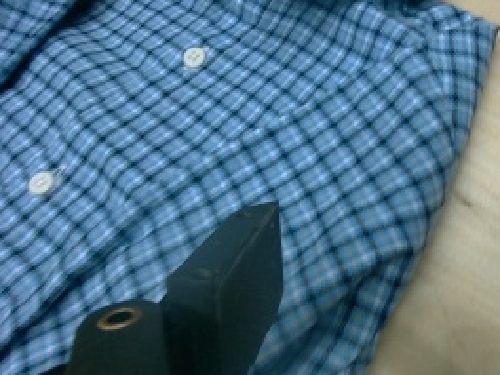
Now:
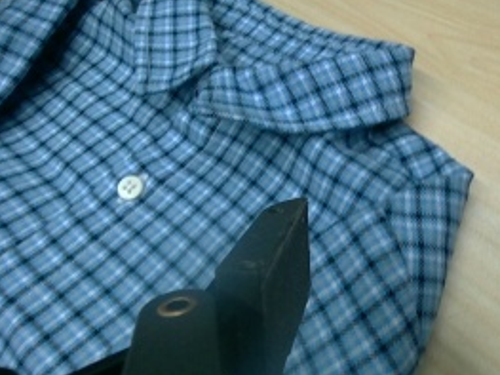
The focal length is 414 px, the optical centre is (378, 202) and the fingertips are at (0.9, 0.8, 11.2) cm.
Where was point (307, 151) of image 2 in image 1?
[350, 14]
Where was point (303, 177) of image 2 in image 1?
[347, 38]
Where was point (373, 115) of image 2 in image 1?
out of view
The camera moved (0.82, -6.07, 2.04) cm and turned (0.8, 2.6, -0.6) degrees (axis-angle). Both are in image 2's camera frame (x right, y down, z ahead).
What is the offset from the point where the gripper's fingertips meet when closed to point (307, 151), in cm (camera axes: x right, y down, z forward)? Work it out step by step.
Match in image 1: (350, 14)
Lens distortion: small
Without the rotation = (350, 14) rotated by (-0.8, -2.6, 0.6) degrees = (333, 20)
Shift in y = 20 - 151 = -131 px
Pixels from centre = 20 - 202 = -182 px
Depth = (focal length · move down - pixels from centre · move ahead) / shift = (414 · (-6.07) - (-182) · 2.04) / (-131) = (-2512.98 - (-371.28)) / (-131) = -2141.7 / (-131) = 16.3 cm
Right of the camera = (x - centre x) · depth / focal length = (307 - 378) · 16.3 / 414 = -2.8 cm
Down from the camera = (y - centre y) · depth / focal length = (151 - 202) · 16.3 / 414 = -2.0 cm
From the fingertips = (right, down, depth) - fingertips = (-2.8, -2.0, 16.3) - (0.9, 0.8, 11.2) = (-3.7, -2.8, 5.1) cm
Would the fingertips close on that exact spot? no
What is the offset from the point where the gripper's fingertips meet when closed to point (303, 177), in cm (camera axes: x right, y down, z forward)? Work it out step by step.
Match in image 1: (347, 38)
Lens distortion: small
Without the rotation = (347, 38) rotated by (-0.8, -2.6, 0.6) degrees = (330, 44)
Shift in y = 44 - 177 = -133 px
Pixels from centre = 44 - 202 = -158 px
Depth = (focal length · move down - pixels from centre · move ahead) / shift = (414 · (-6.07) - (-158) · 2.04) / (-133) = (-2512.98 - (-322.32)) / (-133) = -2190.66 / (-133) = 16.5 cm
Right of the camera = (x - centre x) · depth / focal length = (303 - 378) · 16.5 / 414 = -3.0 cm
Down from the camera = (y - centre y) · depth / focal length = (177 - 202) · 16.5 / 414 = -1.0 cm
From the fingertips = (right, down, depth) - fingertips = (-3.0, -1.0, 16.5) - (0.9, 0.8, 11.2) = (-3.9, -1.8, 5.3) cm
Would the fingertips close on that exact spot? no
